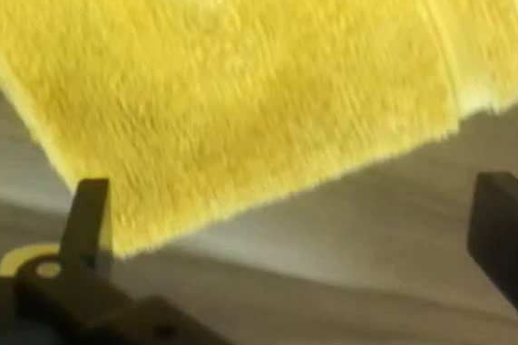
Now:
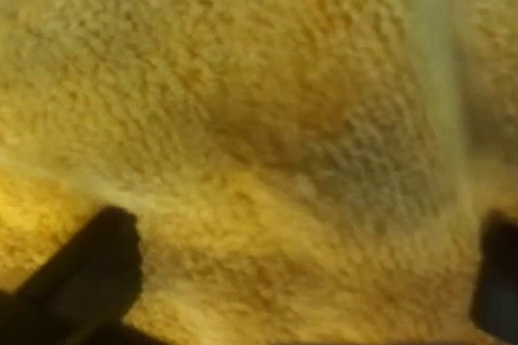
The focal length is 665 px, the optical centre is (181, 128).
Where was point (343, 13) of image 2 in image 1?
out of view
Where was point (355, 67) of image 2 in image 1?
out of view
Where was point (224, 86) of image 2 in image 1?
out of view
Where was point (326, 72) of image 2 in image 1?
out of view
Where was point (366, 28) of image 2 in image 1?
out of view
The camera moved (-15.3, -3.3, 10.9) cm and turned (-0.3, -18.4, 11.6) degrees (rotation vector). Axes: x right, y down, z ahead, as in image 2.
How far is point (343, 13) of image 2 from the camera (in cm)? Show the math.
In image 1: out of view, so can't triangulate
Depth by eye ~ 12.2 cm
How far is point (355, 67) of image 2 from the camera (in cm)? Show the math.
In image 1: out of view, so can't triangulate
Depth by eye ~ 12.5 cm
